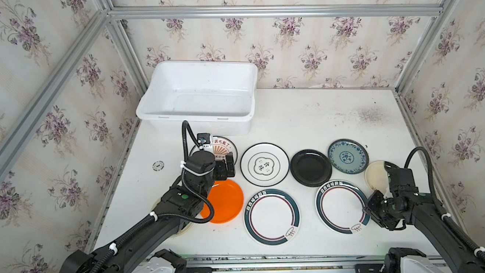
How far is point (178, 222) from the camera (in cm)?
56.8
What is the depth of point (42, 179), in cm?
70.1
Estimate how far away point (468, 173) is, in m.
0.899
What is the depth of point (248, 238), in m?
0.810
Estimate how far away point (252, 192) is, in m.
0.906
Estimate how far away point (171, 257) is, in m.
0.658
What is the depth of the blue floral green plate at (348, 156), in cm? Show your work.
Physical size ~ 15.3 cm
Opposite edges: (330, 145), (367, 167)
Size in pixels = sqrt((367 - 330)**2 + (167 - 145)**2) = 43 px
Focal length ~ 270 px
Depth = focal length * physical size / size in pixels = 270 * 15.3 / 43 = 96.1 cm
